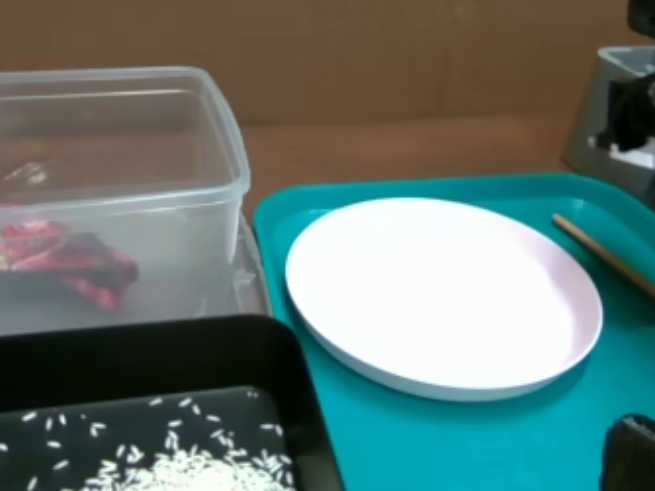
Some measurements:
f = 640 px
From the viewpoint of this photo, the spot at (452, 92) is 66.0 cm away.
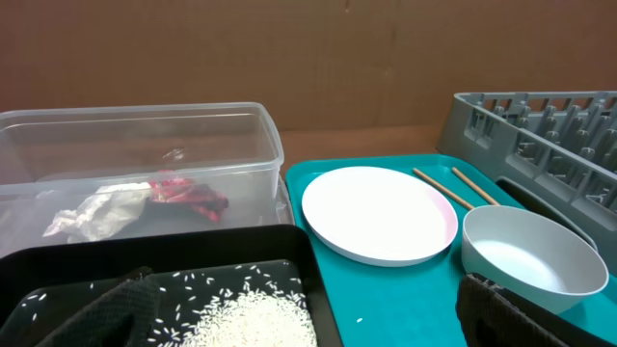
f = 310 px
From the viewpoint of this photo, the spot at (50, 248) is 27.4 cm away.
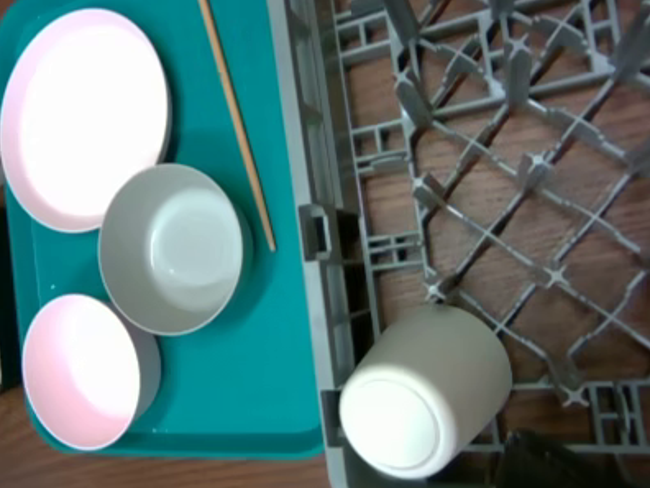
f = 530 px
From the viewpoint of this photo, the spot at (572, 61) is 33.2 cm away.
